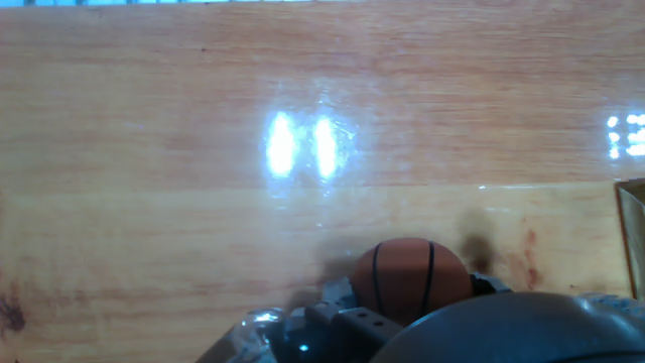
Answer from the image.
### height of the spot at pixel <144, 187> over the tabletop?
Approx. 0.0 cm.

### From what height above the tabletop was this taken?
Approx. 39.3 cm.

